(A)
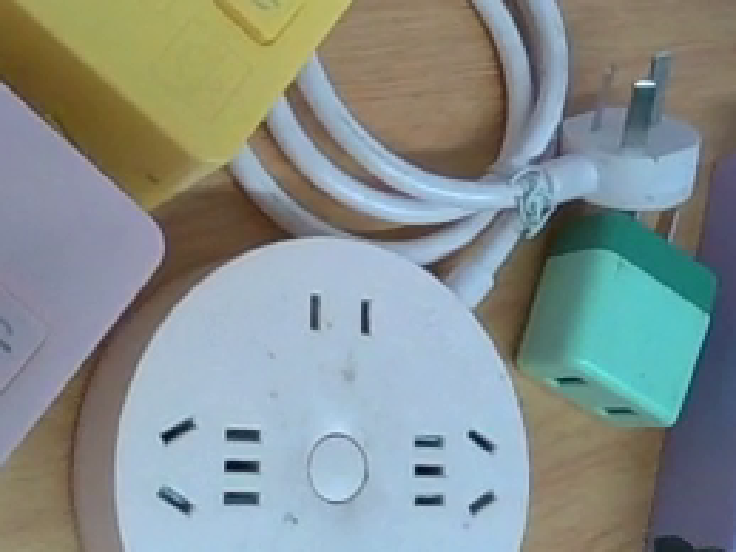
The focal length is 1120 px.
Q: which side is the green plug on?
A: Right.
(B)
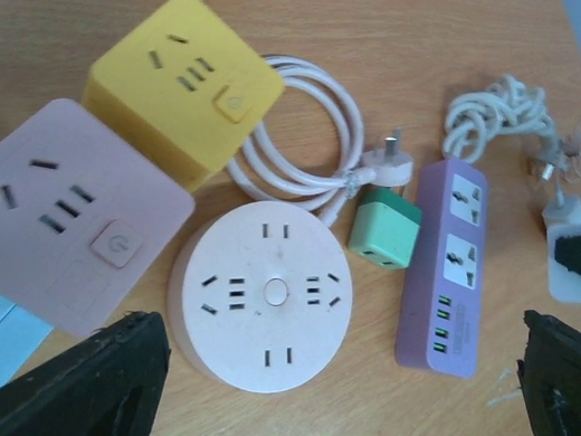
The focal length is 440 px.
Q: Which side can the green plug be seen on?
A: Right.
